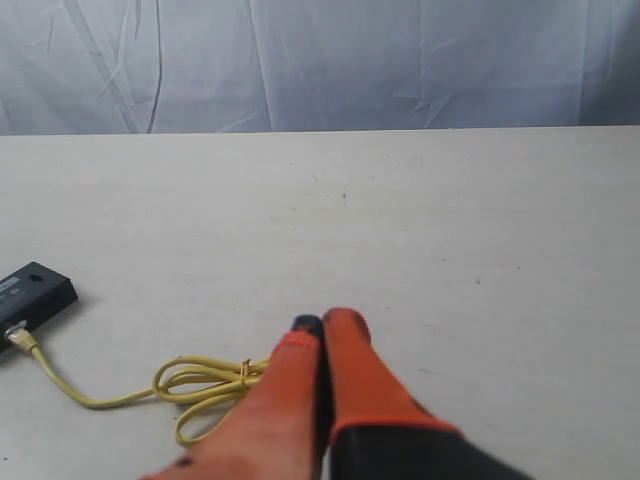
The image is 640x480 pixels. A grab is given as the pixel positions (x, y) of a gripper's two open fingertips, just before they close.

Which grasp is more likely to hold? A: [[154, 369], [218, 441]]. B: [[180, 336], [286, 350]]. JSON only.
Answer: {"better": "A", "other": "misses"}

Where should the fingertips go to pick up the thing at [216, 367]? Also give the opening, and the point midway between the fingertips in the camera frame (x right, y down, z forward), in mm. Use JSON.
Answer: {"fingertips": [[176, 368], [245, 417]], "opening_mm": 68, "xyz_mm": [-71, 112, 324]}

